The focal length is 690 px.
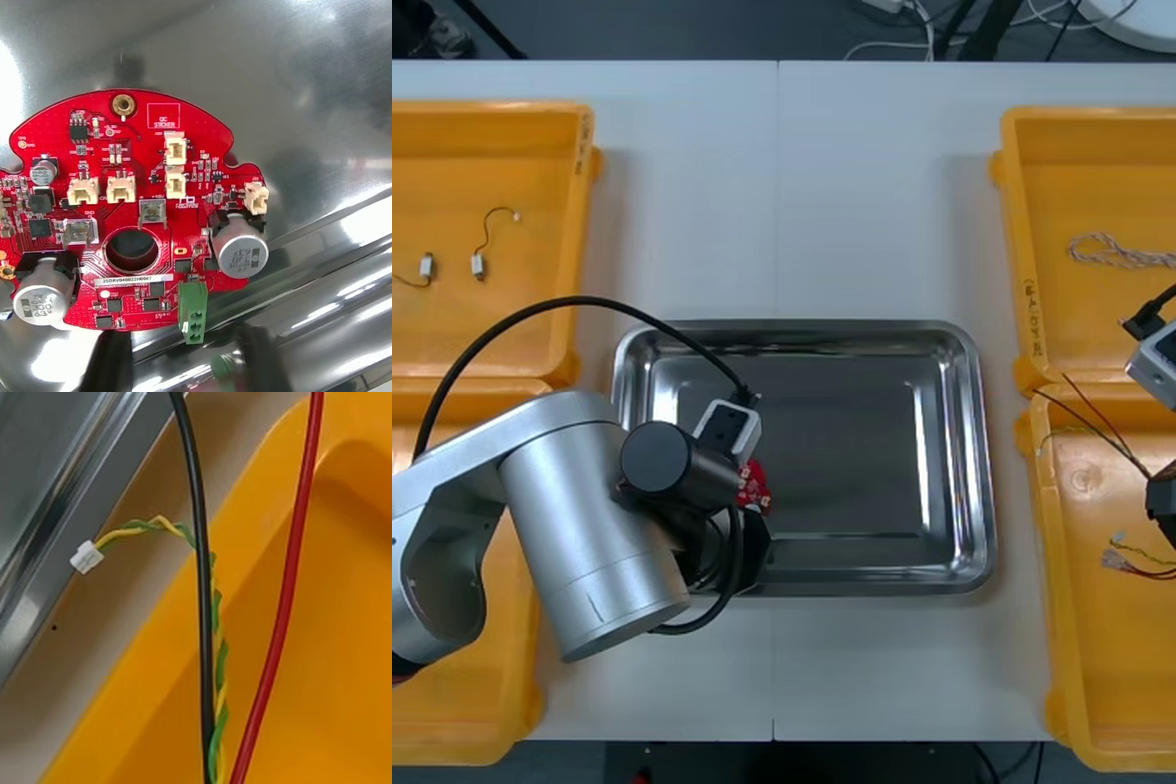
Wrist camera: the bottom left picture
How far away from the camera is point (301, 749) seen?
0.257m

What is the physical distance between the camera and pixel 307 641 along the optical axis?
0.831 feet

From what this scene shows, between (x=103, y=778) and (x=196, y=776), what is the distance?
0.073 metres

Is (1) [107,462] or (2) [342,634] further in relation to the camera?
(2) [342,634]

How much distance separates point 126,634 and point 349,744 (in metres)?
0.094

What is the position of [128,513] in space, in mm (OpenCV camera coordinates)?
(-24, -26, 254)

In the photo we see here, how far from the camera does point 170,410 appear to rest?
0.221m

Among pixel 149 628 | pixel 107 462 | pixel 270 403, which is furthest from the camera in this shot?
pixel 270 403

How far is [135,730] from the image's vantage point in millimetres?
193

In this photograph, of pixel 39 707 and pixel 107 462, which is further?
pixel 39 707

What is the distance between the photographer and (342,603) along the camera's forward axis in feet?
0.825

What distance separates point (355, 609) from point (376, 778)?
6.5 centimetres

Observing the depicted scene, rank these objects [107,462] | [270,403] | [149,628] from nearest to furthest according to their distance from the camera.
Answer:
[149,628]
[107,462]
[270,403]

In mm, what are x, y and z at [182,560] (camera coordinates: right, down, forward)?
(-5, -9, 255)

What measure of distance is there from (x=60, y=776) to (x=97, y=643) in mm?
72

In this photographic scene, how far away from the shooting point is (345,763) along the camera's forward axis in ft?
0.841

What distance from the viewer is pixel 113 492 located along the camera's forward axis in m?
0.224

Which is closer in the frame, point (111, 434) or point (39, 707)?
point (111, 434)

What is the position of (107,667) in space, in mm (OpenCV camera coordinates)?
(-33, 30, 261)

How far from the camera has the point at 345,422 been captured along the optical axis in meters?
0.181

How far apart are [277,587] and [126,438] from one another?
7.4 cm

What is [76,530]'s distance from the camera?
225 mm

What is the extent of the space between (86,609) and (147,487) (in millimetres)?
50
